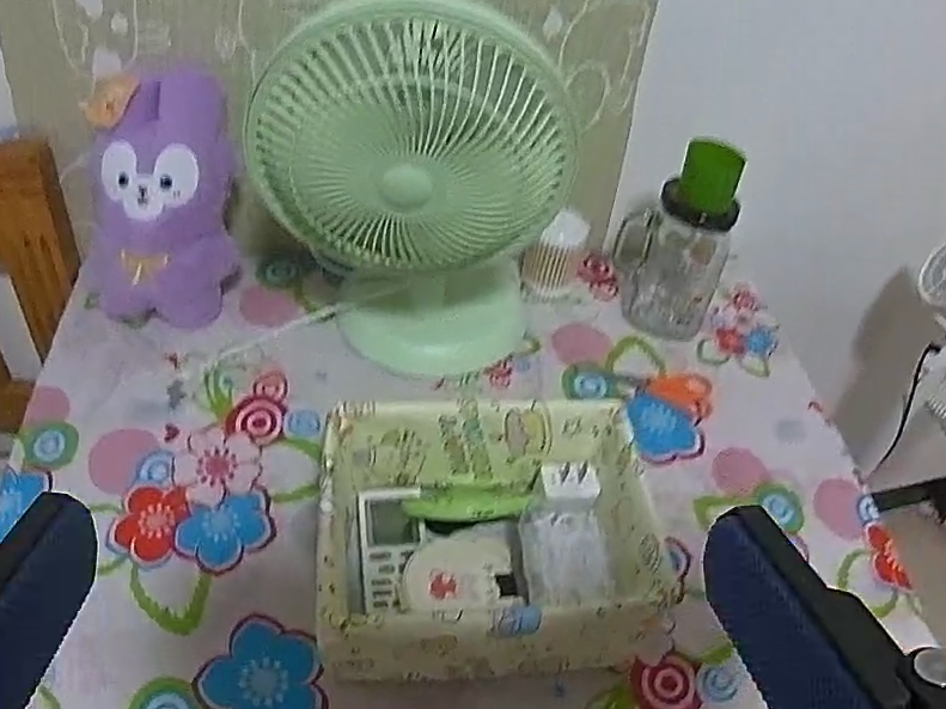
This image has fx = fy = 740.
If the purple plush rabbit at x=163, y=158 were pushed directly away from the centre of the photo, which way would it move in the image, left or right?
left
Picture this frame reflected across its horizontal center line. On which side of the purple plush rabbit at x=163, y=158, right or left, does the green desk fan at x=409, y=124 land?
right
